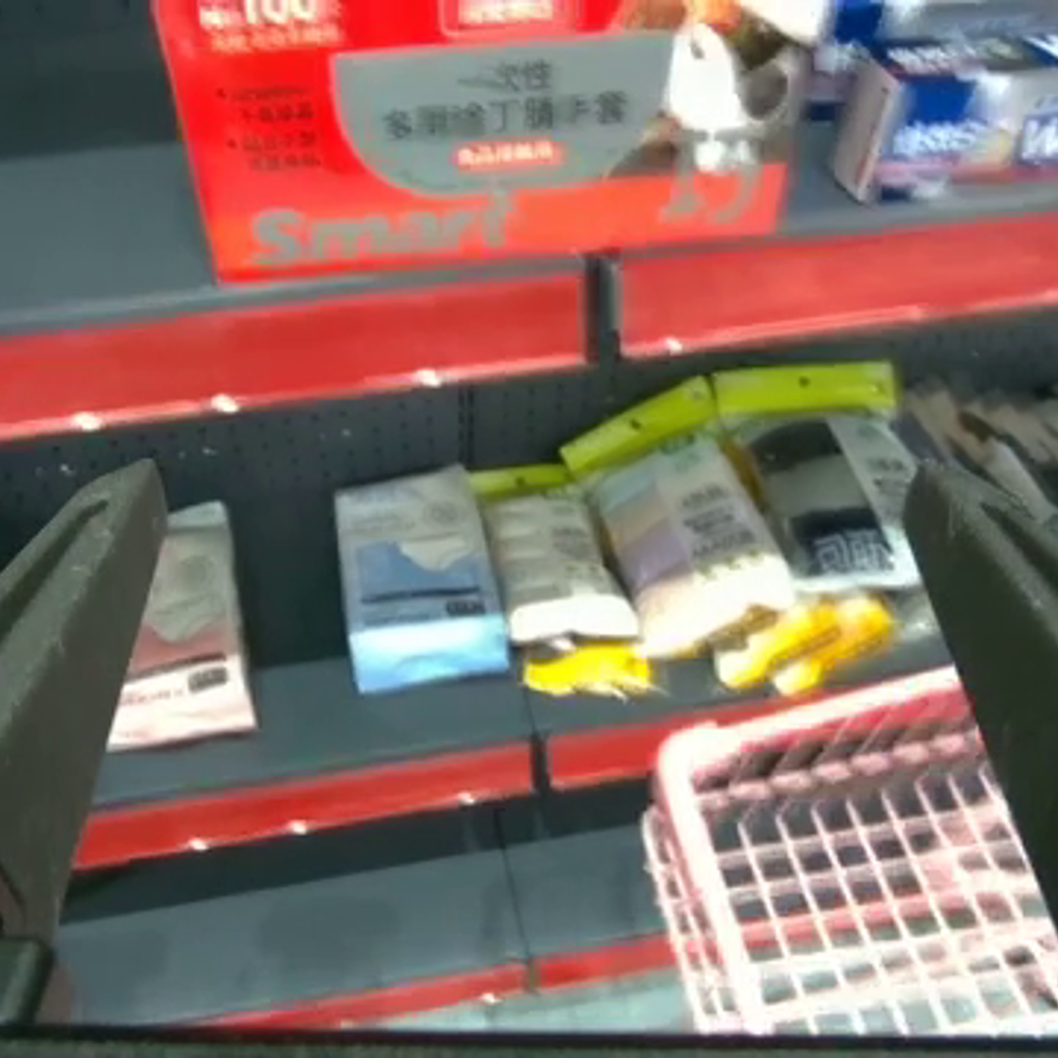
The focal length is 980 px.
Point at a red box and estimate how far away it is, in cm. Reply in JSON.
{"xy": [421, 130], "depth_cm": 34.8}
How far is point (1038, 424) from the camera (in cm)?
89.2
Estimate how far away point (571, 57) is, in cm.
33.8
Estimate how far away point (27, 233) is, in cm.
41.9
